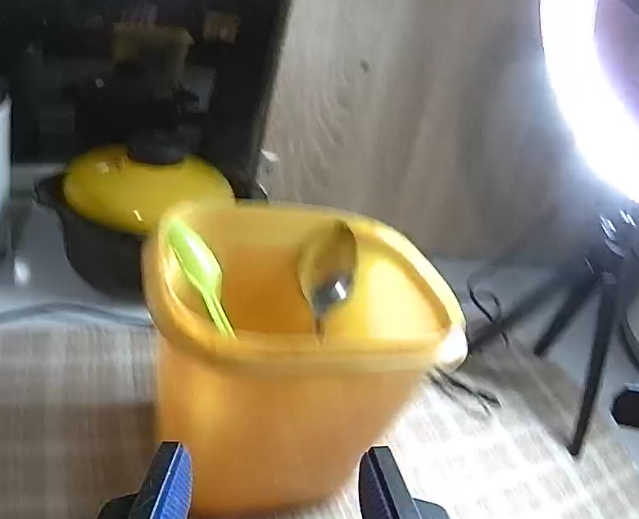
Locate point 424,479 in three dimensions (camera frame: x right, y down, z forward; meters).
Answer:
(0.075, 0.148, 0.318)

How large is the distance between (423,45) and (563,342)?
36.8 cm

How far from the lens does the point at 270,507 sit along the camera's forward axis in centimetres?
26.0

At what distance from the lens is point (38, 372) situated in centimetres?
29.5

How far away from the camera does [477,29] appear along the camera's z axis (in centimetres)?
50.6

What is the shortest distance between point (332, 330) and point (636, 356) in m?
0.497

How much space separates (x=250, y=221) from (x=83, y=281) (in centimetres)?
20.5

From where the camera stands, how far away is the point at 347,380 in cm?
20.0

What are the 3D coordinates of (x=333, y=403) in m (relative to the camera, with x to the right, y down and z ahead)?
(0.007, 0.060, 0.208)

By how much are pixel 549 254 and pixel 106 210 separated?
25.21 inches

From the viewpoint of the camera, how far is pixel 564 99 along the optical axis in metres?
0.319

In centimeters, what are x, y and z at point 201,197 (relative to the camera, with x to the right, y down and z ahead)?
(-9.1, -4.9, 38.4)

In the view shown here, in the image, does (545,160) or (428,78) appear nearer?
(428,78)

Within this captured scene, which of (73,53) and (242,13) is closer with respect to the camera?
(73,53)

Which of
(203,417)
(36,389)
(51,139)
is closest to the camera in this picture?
(203,417)

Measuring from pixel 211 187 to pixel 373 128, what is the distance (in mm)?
197

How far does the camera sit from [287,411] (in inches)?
7.92

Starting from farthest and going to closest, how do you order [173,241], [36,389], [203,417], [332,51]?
[332,51] > [36,389] > [173,241] > [203,417]

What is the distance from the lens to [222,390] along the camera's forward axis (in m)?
0.186

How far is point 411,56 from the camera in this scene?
0.492m

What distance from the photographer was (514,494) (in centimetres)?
32.6

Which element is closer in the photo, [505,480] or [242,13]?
[505,480]

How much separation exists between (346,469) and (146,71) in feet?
1.482
